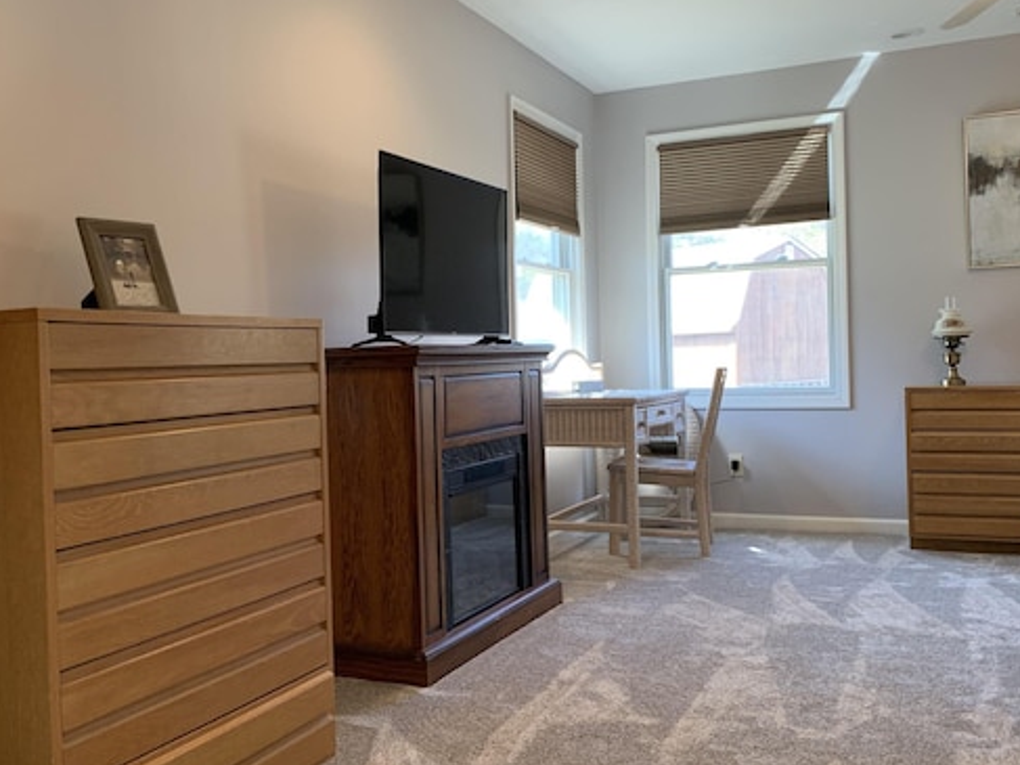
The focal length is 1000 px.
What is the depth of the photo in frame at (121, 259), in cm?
222.9
